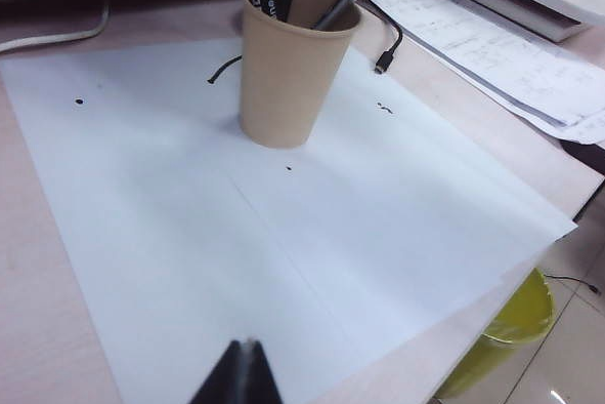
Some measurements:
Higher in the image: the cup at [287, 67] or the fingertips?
The cup at [287, 67] is higher in the image.

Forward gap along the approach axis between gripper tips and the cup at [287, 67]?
The along-axis distance from the fingertips to the cup at [287, 67] works out to 202 millimeters.

